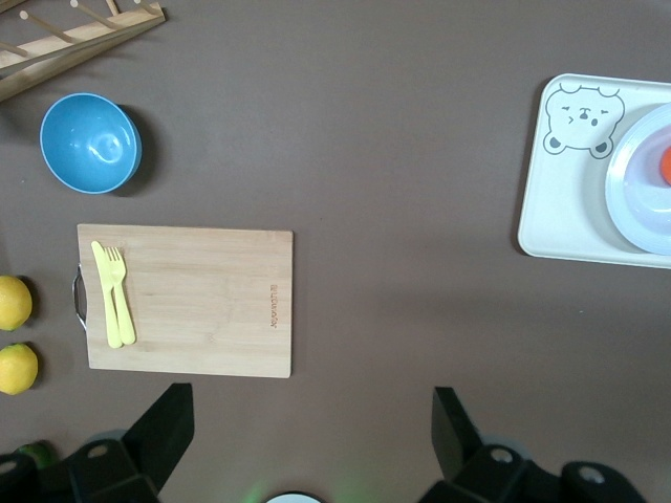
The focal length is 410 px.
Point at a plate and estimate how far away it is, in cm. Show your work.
Pixel: (636, 189)
Endpoints: (637, 122), (637, 246)
Span in pixels = 246 - 122 = 124 px
Physical span ~ 18.5 cm
Distance from the camera = focal length * physical span / span in pixels = 410 * 18.5 / 124 = 61.2 cm
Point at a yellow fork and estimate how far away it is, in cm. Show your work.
Pixel: (117, 267)
Endpoints: (113, 247), (130, 343)
Span in pixels = sqrt((130 - 113)**2 + (343 - 247)**2) = 97 px
Physical span ~ 15.4 cm
Distance from the camera = focal length * physical span / span in pixels = 410 * 15.4 / 97 = 65.1 cm
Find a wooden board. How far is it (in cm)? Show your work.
Pixel: (208, 290)
Endpoints: (86, 297), (291, 304)
Span in pixels = sqrt((291 - 86)**2 + (304 - 297)**2) = 205 px
Physical span ~ 32.5 cm
Distance from the camera = focal length * physical span / span in pixels = 410 * 32.5 / 205 = 65.0 cm
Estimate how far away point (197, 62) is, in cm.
58.3
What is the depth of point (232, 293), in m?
0.631
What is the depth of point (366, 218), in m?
0.621
